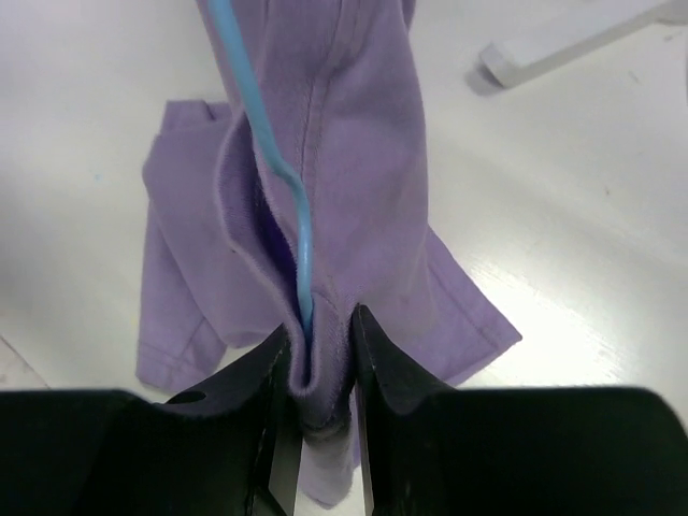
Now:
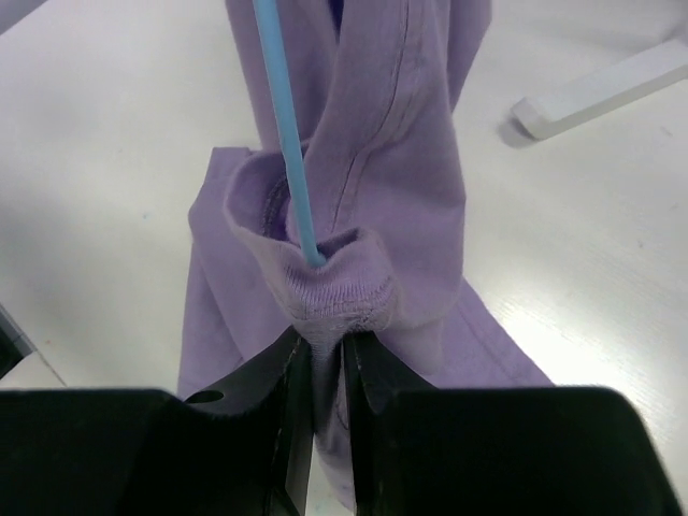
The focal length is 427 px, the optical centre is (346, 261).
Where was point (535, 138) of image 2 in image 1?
[503, 85]
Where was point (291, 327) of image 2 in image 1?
on the gripper
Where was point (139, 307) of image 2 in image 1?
[94, 271]
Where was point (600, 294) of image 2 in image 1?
[567, 241]
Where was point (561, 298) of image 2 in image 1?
[529, 247]
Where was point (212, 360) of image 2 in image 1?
[172, 321]
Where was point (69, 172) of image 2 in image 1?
[11, 130]
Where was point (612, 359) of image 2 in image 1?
[578, 306]
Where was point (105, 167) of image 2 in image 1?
[52, 124]
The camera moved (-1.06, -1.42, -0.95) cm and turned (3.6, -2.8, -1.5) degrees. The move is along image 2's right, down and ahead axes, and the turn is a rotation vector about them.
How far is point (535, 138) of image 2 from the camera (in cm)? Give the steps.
In image 1: (503, 85)
Lens distortion: small
Without the rotation = (503, 85) rotated by (-3.6, 2.8, 1.5) degrees = (527, 117)
Parallax in y = 117 - 138 = -21 px
Pixels from centre = 117 - 261 = -144 px
Depth = (focal length · move down - pixels from centre · move ahead) / parallax = (427 · (-1.42) - (-144) · (-0.95)) / (-21) = (-606.34 - 136.8) / (-21) = -743.14 / (-21) = 35.4 cm
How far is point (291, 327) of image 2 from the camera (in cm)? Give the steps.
In image 1: it moves with the camera, so can't triangulate
Depth ≈ 12.2 cm
